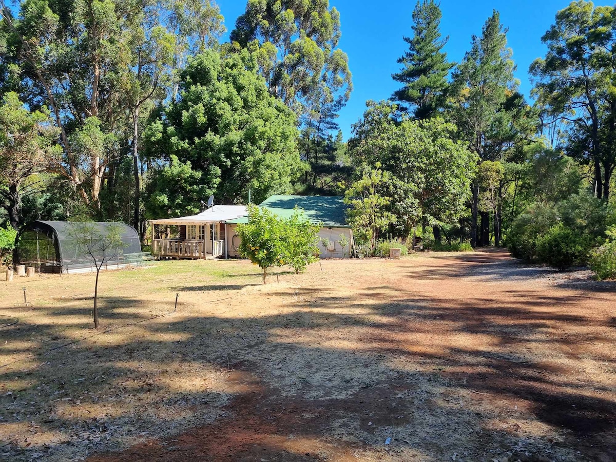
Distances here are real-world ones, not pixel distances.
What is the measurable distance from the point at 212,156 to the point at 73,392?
2520 cm

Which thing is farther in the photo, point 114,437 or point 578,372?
point 578,372

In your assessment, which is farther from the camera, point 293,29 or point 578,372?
point 293,29

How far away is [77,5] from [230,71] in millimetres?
10874

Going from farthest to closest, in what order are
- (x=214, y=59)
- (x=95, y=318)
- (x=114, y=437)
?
1. (x=214, y=59)
2. (x=95, y=318)
3. (x=114, y=437)

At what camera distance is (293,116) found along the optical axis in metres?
35.6

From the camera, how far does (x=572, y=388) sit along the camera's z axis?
14.2 ft

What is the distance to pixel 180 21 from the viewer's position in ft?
106

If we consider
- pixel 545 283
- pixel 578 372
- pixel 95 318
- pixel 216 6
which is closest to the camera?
pixel 578 372

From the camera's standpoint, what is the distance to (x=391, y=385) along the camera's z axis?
15.1 feet

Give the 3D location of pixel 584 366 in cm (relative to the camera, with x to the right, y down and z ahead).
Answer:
(368, 181, 499)

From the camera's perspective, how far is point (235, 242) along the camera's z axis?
81.9 ft

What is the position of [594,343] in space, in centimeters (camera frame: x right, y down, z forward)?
(455, 178, 595)

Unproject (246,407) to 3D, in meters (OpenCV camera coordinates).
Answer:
(-0.68, 1.97, 4.16)

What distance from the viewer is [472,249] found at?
106 feet

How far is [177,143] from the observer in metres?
27.8

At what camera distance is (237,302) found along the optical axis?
971 centimetres

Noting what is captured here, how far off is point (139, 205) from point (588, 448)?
3655 centimetres

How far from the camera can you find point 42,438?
3.56m

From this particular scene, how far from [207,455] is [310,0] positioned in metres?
45.0

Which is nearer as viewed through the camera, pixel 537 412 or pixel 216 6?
pixel 537 412

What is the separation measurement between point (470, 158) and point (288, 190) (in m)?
16.0

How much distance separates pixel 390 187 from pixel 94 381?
2373 centimetres
